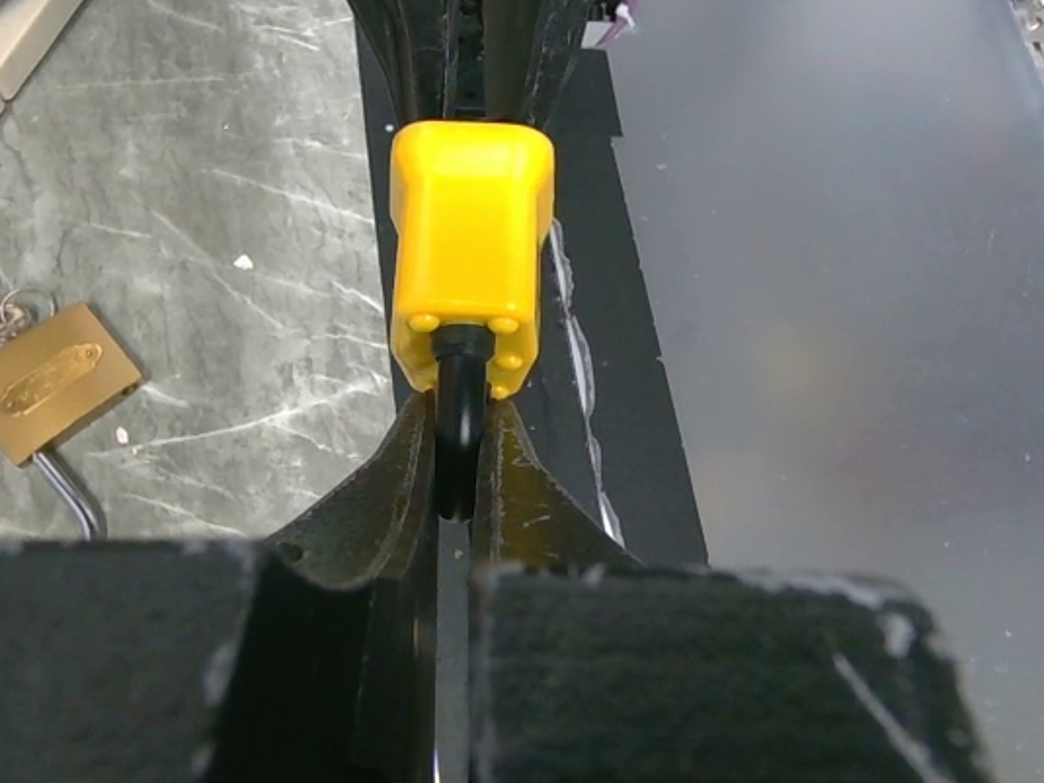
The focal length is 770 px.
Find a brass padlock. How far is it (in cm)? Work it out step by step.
Position in the image: (63, 370)
Edge pixels: (16, 337), (81, 425)
Apparent size = √((81 - 16)² + (425 - 337)²) = 109 px
Actual size ≈ 5.3 cm
Distance from the camera = focal length · actual size / apparent size = 770 · 5.3 / 109 = 37.4 cm
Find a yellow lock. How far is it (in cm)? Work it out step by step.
Position in the image: (471, 182)
Edge pixels: (397, 259), (537, 259)
Apparent size = 537 - 397 = 140 px
Actual size ≈ 2.2 cm
Distance from the camera = focal length · actual size / apparent size = 770 · 2.2 / 140 = 12.1 cm
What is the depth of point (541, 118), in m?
0.154
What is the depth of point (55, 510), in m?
0.352
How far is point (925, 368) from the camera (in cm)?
48.6
